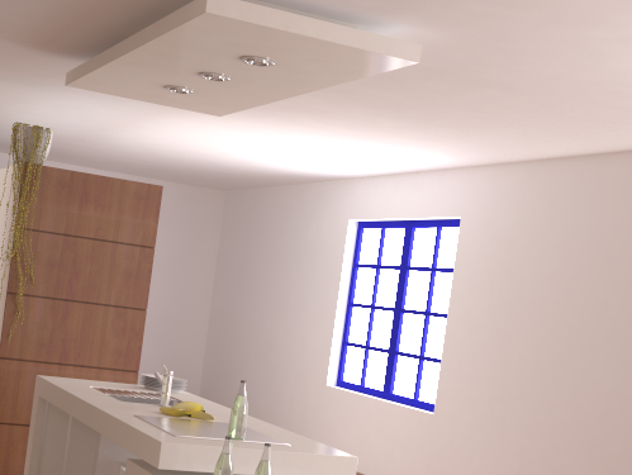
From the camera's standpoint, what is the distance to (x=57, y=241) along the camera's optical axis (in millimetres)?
6872

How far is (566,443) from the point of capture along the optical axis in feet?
22.2

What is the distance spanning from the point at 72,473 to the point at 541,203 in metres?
3.62

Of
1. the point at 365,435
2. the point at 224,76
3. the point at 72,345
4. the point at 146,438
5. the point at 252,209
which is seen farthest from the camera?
the point at 252,209

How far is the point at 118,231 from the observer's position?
7043 mm

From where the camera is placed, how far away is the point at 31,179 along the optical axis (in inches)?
266

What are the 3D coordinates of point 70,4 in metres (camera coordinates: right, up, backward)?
(-1.05, 0.99, -4.81)

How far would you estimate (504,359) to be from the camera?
7.44 meters

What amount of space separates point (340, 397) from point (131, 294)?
9.33ft

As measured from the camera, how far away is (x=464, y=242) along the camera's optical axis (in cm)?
808

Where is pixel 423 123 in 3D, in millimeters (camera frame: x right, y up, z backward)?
(618, 654, -6630)

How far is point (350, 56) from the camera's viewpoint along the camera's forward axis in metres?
4.52

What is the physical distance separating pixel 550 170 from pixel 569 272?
0.73 m

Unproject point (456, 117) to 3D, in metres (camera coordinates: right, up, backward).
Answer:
(0.77, 0.65, -6.31)

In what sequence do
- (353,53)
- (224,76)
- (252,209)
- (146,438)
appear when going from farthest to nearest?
(252,209) > (224,76) > (353,53) > (146,438)

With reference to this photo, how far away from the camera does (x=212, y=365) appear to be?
12057mm

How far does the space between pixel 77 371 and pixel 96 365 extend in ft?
0.42

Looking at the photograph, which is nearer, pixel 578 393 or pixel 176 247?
pixel 578 393

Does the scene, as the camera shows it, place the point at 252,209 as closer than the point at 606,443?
No

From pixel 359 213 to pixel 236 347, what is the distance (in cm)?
266

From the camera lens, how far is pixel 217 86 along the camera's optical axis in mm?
5513

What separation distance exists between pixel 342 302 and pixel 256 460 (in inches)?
218
